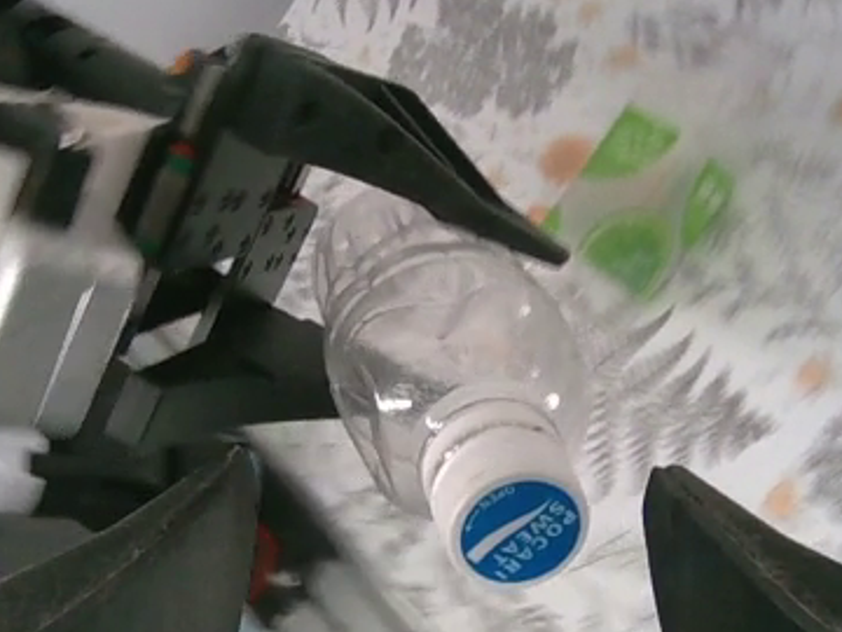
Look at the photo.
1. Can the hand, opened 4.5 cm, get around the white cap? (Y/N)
Y.
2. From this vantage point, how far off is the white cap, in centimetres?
About 17.5 cm.
